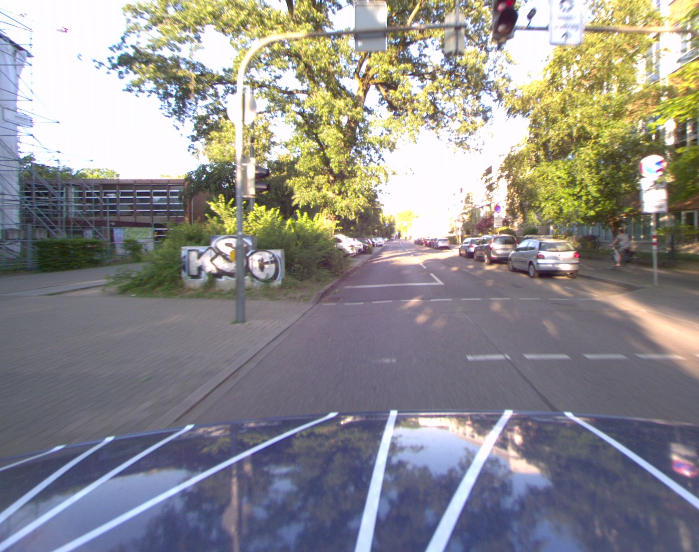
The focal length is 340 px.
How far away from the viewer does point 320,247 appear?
12.4m

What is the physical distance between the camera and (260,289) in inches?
382

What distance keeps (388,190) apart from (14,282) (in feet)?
47.2

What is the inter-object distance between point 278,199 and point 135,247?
2482cm

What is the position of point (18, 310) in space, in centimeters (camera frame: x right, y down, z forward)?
(-712, 69, 862)

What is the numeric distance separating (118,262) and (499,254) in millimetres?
21837

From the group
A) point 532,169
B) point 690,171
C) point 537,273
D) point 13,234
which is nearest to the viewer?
point 690,171

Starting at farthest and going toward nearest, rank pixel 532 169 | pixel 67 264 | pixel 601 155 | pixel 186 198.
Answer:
pixel 186 198, pixel 532 169, pixel 67 264, pixel 601 155

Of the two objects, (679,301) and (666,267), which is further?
(666,267)

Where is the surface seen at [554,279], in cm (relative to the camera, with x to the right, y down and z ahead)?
(725, 13, 1111)

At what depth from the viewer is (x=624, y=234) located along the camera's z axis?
20.2 metres

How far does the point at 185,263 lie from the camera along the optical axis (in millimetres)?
9863

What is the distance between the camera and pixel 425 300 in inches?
401

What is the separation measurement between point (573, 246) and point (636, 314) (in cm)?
1415

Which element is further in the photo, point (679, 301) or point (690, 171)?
point (679, 301)

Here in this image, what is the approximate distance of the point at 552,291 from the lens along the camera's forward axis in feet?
37.2

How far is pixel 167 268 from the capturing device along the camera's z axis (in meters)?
9.72

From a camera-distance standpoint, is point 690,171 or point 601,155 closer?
point 690,171

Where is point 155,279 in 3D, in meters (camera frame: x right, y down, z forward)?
(-4.97, 0.03, 9.76)

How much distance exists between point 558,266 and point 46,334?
43.4ft

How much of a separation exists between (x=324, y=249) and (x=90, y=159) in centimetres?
2503

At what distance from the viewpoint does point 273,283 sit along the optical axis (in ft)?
31.6

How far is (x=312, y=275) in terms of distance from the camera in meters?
11.4
